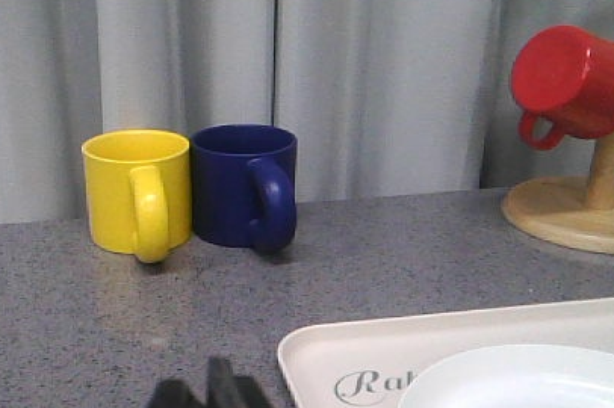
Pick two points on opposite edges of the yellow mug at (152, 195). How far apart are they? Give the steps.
Actual span ~ 8.4 cm
Edges: (87, 198), (190, 194)
Apparent span = sqrt((190 - 87)**2 + (198 - 194)**2) = 103 px
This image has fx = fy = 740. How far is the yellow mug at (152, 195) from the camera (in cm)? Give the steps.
Depth = focal length * actual span / apparent span = 740 * 8.4 / 103 = 60.3 cm
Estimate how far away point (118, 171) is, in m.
0.571
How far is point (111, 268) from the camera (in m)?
0.586
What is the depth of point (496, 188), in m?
0.718
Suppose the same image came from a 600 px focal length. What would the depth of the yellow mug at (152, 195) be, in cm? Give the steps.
Depth = focal length * actual span / apparent span = 600 * 8.4 / 103 = 48.9 cm
